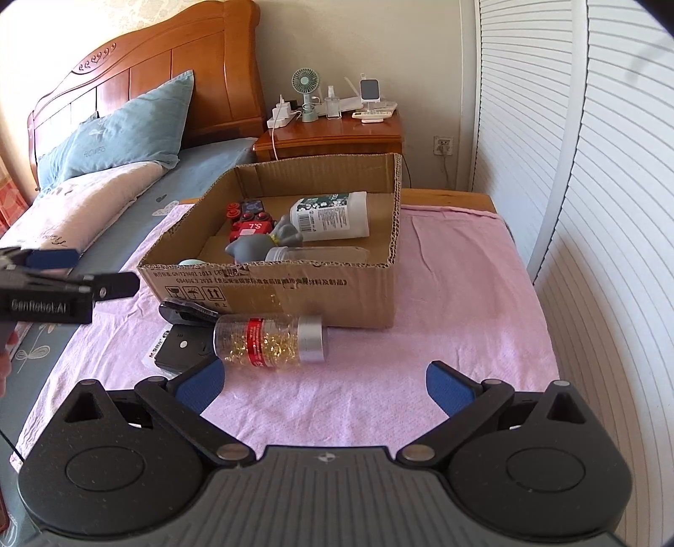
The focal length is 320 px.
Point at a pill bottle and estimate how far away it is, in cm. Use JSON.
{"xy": [270, 341], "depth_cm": 24.4}
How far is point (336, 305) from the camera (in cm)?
26.1
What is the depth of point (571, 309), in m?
0.440
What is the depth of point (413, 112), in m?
1.113
